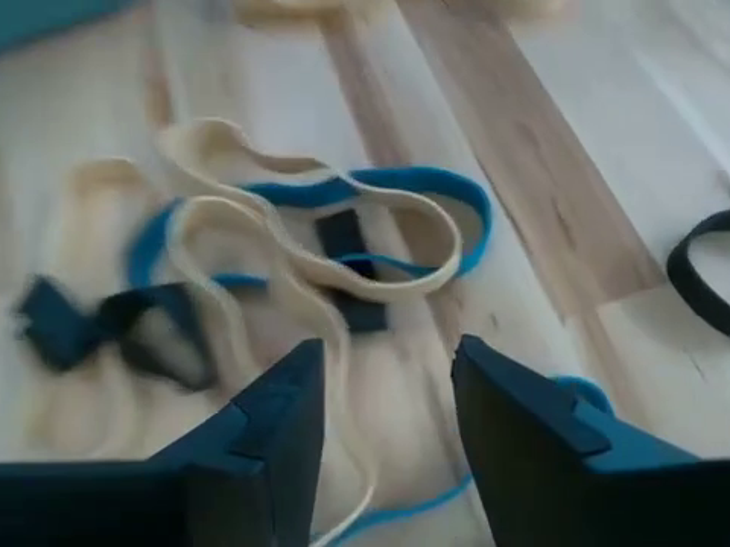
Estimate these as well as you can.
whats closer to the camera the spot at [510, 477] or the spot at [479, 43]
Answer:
Weighing the spot at [510, 477] against the spot at [479, 43] for camera distance, the nearer is the spot at [510, 477].
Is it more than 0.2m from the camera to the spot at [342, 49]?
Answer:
Yep
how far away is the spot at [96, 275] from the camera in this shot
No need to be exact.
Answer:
From the lens, the spot at [96, 275] is about 0.22m away.
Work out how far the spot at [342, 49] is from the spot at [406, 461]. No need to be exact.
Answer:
The 3D distance between the spot at [342, 49] and the spot at [406, 461] comes to 0.20m.
